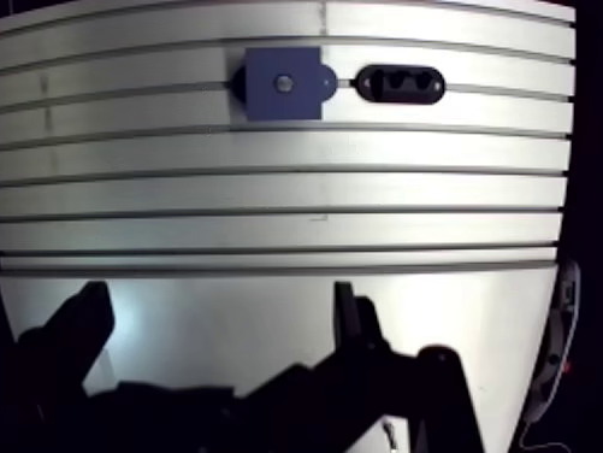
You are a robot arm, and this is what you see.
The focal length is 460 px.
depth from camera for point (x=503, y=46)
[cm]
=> 49.1 centimetres
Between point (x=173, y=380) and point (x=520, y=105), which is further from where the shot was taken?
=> point (x=173, y=380)
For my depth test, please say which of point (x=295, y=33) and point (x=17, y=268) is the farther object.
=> point (x=17, y=268)
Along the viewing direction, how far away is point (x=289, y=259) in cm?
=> 57.2 centimetres
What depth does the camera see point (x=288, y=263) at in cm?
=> 57.3 centimetres
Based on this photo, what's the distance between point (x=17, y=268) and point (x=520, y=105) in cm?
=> 70.9 centimetres
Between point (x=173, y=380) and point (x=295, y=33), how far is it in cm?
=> 48.3 centimetres
